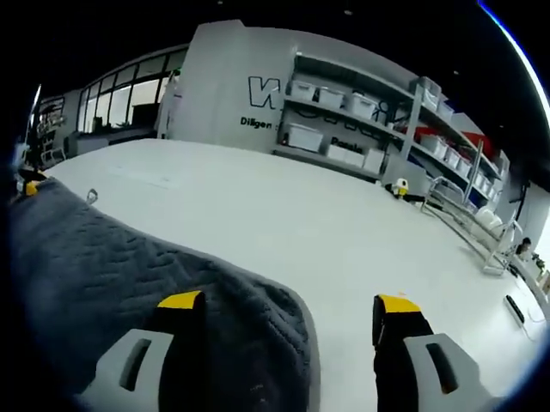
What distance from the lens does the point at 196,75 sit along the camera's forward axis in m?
1.83

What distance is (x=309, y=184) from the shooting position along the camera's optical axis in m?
0.50

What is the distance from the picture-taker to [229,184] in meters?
0.37

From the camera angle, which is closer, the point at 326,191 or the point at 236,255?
the point at 236,255

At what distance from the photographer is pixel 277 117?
2228 millimetres

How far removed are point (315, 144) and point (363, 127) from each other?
0.85m

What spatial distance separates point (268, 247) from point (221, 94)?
8.775 feet

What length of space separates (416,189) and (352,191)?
164.1 centimetres

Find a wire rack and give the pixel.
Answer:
(468, 219)

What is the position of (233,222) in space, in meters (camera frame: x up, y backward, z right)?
(-0.012, -0.237, -0.070)

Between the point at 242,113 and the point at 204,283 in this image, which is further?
the point at 242,113

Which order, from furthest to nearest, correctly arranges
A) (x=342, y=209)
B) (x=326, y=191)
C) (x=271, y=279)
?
(x=326, y=191) > (x=342, y=209) > (x=271, y=279)

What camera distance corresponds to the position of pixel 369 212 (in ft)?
1.35

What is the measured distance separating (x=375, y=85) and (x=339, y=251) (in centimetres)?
235.0

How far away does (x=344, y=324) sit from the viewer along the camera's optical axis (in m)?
0.13

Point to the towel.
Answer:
(103, 274)

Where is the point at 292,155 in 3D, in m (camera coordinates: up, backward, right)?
(0.766, -2.313, 0.094)

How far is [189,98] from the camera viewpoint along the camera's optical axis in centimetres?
196.9

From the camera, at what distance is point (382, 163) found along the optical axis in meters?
2.08
